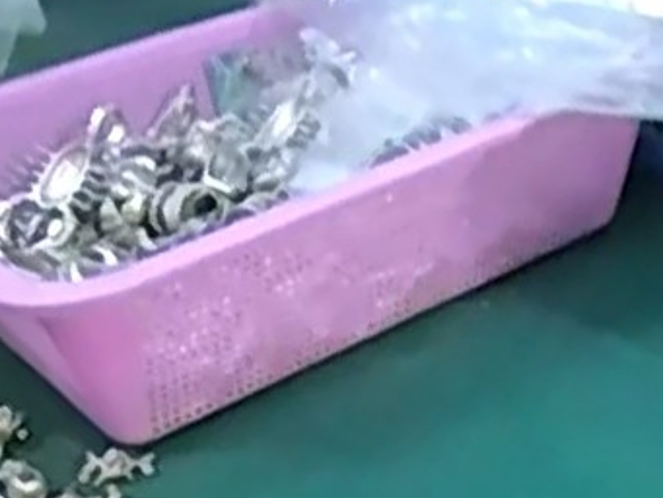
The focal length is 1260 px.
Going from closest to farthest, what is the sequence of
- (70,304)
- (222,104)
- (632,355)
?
(70,304), (632,355), (222,104)

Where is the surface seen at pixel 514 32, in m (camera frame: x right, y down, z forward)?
(0.074, -0.087, 0.512)

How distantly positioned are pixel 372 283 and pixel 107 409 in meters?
0.110

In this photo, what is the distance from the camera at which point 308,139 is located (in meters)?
0.555

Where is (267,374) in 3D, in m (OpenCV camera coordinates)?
(-0.023, 0.046, 0.458)

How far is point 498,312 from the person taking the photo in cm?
50.0

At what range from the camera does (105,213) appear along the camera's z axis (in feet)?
1.771

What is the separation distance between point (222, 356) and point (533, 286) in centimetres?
14.5

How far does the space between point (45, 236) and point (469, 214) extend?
0.180m

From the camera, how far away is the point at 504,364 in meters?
0.463

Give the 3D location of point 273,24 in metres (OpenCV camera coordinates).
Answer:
(-0.029, -0.112, 0.632)

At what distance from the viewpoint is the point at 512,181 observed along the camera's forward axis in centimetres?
49.1

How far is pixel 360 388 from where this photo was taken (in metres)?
0.457

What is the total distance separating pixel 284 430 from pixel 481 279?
0.114 metres

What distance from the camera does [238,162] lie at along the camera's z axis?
0.561 meters

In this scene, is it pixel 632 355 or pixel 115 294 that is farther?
pixel 632 355

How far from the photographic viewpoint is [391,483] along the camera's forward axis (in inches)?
15.85

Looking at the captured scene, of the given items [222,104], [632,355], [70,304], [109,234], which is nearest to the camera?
[70,304]

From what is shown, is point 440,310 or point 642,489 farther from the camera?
point 440,310

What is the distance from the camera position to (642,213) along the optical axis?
0.557 m

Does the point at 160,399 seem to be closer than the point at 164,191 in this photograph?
Yes

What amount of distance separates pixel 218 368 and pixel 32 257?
11.5 cm

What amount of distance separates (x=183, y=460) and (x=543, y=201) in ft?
0.590
